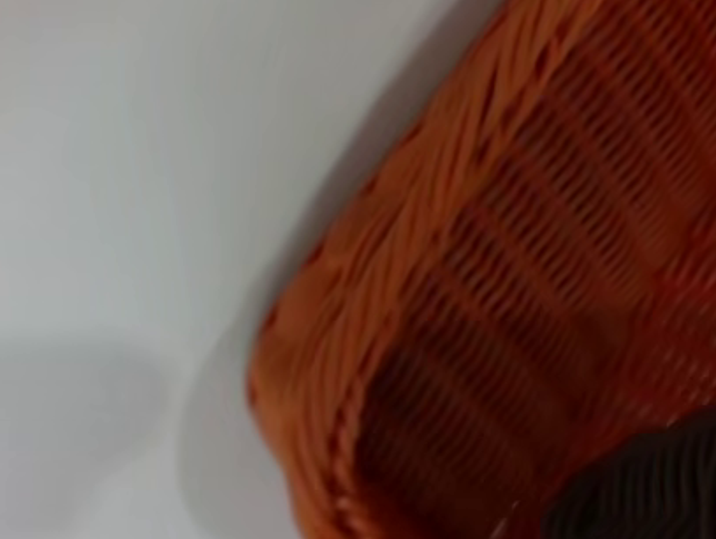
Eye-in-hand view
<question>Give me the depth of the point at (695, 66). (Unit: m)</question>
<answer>0.396 m</answer>
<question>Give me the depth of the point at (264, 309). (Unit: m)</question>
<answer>0.315 m</answer>
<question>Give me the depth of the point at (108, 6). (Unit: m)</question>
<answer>0.277 m</answer>
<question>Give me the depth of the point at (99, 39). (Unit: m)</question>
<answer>0.277 m</answer>
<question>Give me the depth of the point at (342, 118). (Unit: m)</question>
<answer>0.322 m</answer>
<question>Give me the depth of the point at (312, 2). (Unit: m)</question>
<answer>0.310 m</answer>
